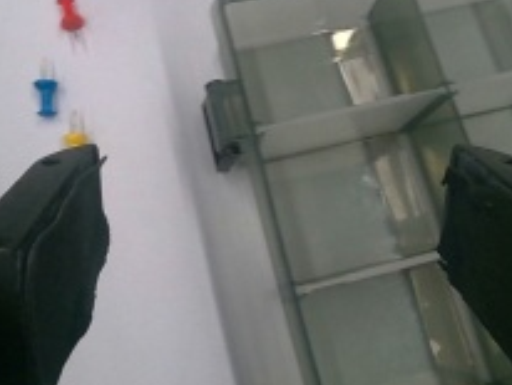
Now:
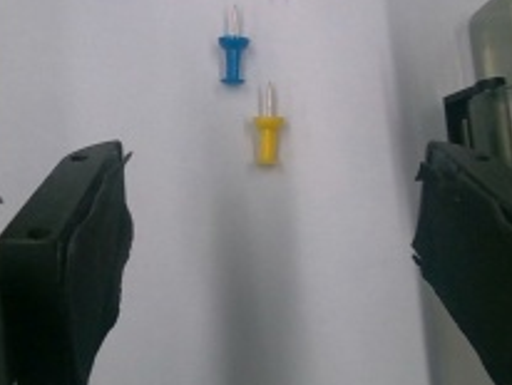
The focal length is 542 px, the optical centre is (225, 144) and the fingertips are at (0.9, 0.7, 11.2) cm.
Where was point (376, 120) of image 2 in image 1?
[161, 134]
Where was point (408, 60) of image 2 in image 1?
[181, 88]
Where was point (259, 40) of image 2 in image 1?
[67, 83]
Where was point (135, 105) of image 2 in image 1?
out of view
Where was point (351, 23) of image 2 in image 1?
[136, 65]
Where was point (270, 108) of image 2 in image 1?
[79, 133]
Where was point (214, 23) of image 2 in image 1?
[31, 72]
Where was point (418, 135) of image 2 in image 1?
[195, 142]
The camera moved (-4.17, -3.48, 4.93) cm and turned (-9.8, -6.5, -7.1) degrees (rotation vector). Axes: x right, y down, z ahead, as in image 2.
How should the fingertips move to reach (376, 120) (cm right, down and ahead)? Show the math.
Match in image 1: (161, 134)
Lens distortion: small
Corrected for the turn = (161, 134) rotated by (9.8, 6.5, 7.1) degrees = (230, 36)
Shift in x = 230 - 376 = -146 px
Pixels from centre = 230 - 225 = 5 px
Depth = (focal length * move right - pixels from centre * move ahead) / shift = (542 * (-4.17) - 5 * 4.93) / (-146) = (-2260.14 - 24.65) / (-146) = -2284.79 / (-146) = 15.6 cm
Right of the camera = (x - centre x) * depth / focal length = (376 - 225) * 15.6 / 542 = 4.3 cm
Down from the camera = (y - centre y) * depth / focal length = (120 - 144) * 15.6 / 542 = -0.7 cm
From the fingertips = (right, down, depth) - fingertips = (4.3, -0.7, 15.6) - (0.9, 0.7, 11.2) = (3.4, -1.4, 4.4) cm
Would closing now pinch that exact spot? no
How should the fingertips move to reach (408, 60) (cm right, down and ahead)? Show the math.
Match in image 1: (181, 88)
Lens distortion: small
Corrected for the turn = (181, 88) rotated by (9.8, 6.5, 7.1) degrees = (256, -9)
Shift in x = 256 - 408 = -152 px
Pixels from centre = 256 - 225 = 31 px
Depth = (focal length * move right - pixels from centre * move ahead) / shift = (542 * (-4.17) - 31 * 4.93) / (-152) = (-2260.14 - 152.83) / (-152) = -2412.97 / (-152) = 15.9 cm
Right of the camera = (x - centre x) * depth / focal length = (408 - 225) * 15.9 / 542 = 5.4 cm
Down from the camera = (y - centre y) * depth / focal length = (60 - 144) * 15.9 / 542 = -2.5 cm
From the fingertips = (right, down, depth) - fingertips = (5.4, -2.5, 15.9) - (0.9, 0.7, 11.2) = (4.5, -3.2, 4.7) cm
Would closing now pinch that exact spot? no
